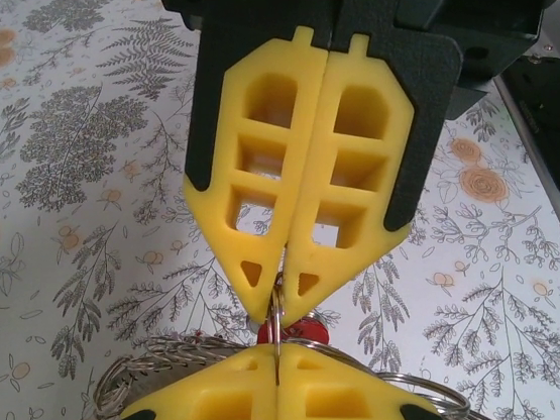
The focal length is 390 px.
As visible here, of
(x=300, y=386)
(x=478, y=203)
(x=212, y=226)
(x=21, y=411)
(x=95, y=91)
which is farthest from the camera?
(x=95, y=91)

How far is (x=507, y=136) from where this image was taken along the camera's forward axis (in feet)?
1.221

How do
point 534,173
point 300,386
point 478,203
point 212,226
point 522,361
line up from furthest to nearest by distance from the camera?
1. point 534,173
2. point 478,203
3. point 522,361
4. point 212,226
5. point 300,386

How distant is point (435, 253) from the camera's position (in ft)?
0.941

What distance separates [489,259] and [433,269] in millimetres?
45

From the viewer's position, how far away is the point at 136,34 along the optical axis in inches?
17.66

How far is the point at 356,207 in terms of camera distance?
8.7 centimetres

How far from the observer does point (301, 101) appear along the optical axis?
0.082 meters

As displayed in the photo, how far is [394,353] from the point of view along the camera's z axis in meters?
0.240

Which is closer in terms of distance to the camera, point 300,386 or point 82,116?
point 300,386

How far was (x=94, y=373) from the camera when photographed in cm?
22.3

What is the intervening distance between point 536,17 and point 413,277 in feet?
0.653

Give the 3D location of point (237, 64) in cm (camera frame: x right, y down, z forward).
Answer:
(-0.9, -3.0, 8.3)

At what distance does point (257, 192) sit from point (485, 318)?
23.3 cm

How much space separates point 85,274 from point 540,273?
12.56 inches

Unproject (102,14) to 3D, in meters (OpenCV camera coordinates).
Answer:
(-0.215, -0.236, 0.472)

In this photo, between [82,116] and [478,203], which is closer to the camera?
[478,203]

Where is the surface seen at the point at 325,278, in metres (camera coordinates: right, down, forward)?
(0.010, 0.016, 0.091)

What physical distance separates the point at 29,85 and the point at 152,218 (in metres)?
0.220

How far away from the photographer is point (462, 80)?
12.1 centimetres

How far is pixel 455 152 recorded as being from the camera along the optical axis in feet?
1.163

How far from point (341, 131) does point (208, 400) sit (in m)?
0.066
